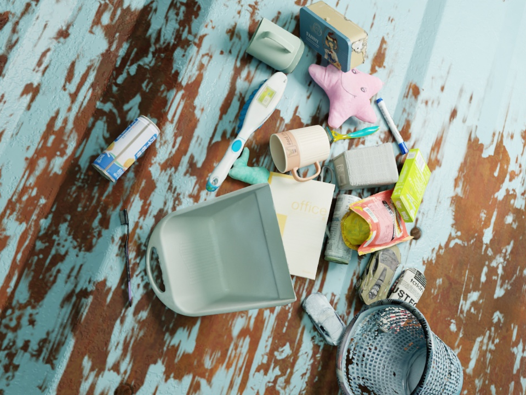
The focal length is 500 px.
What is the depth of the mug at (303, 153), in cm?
107.2
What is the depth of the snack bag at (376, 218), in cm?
109.5
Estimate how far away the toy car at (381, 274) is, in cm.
112.1
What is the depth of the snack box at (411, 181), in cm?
114.0
